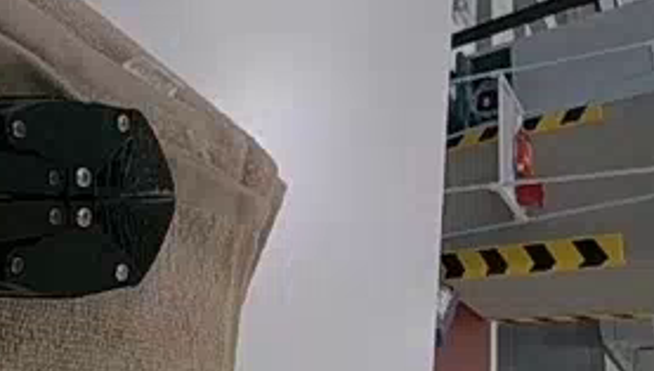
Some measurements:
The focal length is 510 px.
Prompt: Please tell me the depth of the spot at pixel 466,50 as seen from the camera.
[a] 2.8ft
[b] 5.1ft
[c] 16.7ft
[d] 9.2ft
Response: [d]

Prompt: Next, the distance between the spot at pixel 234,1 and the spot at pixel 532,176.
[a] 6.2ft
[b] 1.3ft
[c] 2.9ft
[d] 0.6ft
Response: [a]

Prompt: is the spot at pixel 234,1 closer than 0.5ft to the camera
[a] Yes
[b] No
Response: [b]

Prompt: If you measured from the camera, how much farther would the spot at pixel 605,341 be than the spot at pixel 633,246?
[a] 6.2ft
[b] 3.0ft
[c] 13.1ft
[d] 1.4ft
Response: [c]

